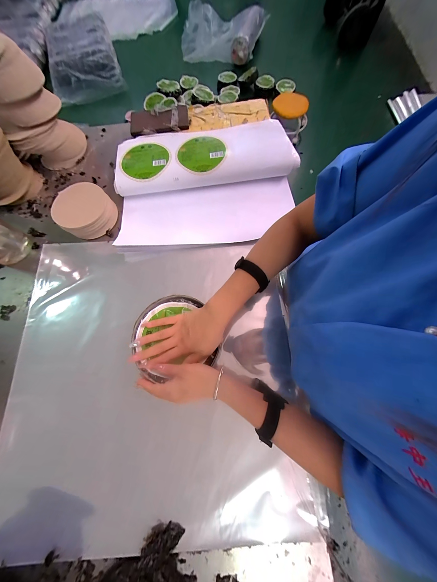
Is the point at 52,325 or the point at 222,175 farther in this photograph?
the point at 222,175

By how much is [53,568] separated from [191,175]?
83.4 cm

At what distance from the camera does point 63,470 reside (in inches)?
14.78

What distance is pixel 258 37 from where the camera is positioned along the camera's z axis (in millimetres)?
1481

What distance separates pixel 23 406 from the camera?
40.3cm

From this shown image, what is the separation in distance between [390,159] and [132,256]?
0.505 metres

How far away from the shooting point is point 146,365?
36.1 centimetres

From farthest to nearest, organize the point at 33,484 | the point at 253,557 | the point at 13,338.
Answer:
the point at 13,338 > the point at 33,484 > the point at 253,557

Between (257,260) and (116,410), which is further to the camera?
(116,410)

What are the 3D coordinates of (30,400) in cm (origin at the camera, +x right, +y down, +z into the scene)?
(-39.6, 23.2, 40.9)

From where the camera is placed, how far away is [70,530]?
0.342 m

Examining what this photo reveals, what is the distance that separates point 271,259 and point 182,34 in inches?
92.04

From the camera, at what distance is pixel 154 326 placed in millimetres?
384

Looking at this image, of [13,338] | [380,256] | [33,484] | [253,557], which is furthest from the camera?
[13,338]

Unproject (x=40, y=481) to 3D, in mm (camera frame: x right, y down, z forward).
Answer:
(-335, 358, 364)

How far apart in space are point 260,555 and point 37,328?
0.619 m

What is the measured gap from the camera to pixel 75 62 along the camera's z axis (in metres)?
1.604

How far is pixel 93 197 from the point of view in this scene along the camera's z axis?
1.663ft

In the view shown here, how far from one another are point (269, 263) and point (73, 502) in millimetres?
576

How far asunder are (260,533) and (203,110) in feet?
3.334

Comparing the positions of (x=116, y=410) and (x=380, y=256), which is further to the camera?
(x=116, y=410)

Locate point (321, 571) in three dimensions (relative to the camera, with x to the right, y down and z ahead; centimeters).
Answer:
(16.9, 45.8, 31.6)

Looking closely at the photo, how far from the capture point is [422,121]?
185 millimetres
